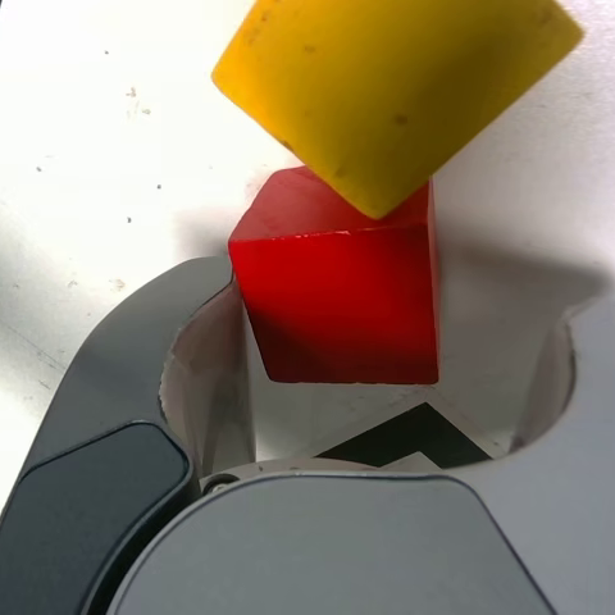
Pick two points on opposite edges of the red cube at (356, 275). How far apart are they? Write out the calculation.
True span ≈ 4.2 cm
Edge pixels: (235, 275), (437, 275)
Span in pixels = 437 - 235 = 202 px
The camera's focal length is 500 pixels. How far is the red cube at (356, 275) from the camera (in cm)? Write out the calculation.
Depth = focal length × true span / span in pixels = 500 × 4.2 / 202 = 10.4 cm
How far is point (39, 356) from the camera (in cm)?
21.9
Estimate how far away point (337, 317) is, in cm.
10.8
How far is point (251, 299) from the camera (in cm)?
11.3
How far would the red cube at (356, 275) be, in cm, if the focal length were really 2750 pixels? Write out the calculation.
Depth = focal length × true span / span in pixels = 2750 × 4.2 / 202 = 57.2 cm
